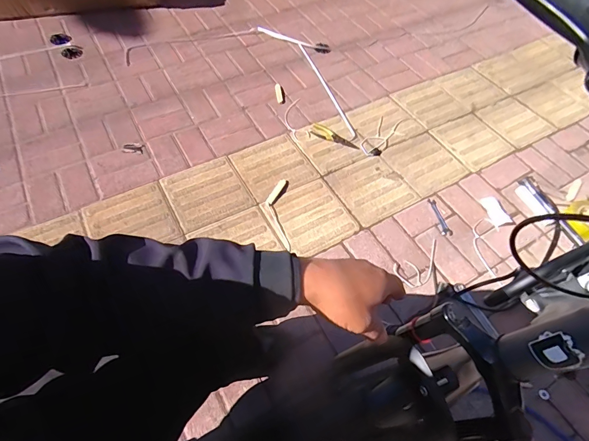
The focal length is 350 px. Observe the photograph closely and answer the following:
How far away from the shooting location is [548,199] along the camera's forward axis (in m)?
1.172

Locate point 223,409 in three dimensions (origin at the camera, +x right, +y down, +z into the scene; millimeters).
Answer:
(-165, 439, 807)

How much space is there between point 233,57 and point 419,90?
81.3 cm

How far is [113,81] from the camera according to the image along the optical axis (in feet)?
4.820

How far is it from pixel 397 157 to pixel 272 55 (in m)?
0.752

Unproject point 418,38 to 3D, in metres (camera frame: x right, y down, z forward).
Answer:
(0.580, -0.853, 1.631)

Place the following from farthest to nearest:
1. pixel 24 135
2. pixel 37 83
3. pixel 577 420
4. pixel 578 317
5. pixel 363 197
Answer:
pixel 37 83 > pixel 24 135 > pixel 363 197 > pixel 577 420 > pixel 578 317

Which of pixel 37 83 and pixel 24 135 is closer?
pixel 24 135

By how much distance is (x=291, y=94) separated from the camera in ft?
4.684

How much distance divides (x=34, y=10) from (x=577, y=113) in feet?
8.052

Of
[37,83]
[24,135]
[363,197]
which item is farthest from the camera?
[37,83]

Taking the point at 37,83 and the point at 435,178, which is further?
the point at 37,83

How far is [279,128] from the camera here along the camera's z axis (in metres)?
1.330

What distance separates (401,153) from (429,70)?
0.519 m

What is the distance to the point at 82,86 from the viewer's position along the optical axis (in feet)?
4.673

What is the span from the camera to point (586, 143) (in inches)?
52.25

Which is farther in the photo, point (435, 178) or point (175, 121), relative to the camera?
point (175, 121)

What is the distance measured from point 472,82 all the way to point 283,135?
85.5 centimetres

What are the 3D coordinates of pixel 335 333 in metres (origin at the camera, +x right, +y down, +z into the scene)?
(0.109, 0.299, 0.925)

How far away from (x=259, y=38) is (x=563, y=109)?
4.305 feet

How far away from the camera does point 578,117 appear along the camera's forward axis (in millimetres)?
1393

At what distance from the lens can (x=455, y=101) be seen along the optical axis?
141.6 centimetres

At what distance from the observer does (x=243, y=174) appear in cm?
120.0
